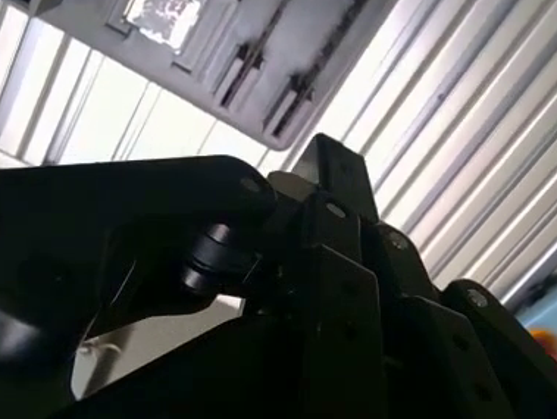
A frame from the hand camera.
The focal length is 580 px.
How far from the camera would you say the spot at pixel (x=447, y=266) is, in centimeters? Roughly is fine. approximately 43 centimeters
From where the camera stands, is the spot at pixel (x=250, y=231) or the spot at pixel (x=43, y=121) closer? the spot at pixel (x=250, y=231)
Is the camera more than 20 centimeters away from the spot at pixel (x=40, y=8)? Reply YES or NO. YES
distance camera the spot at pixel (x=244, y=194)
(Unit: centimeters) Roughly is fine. approximately 11 centimeters
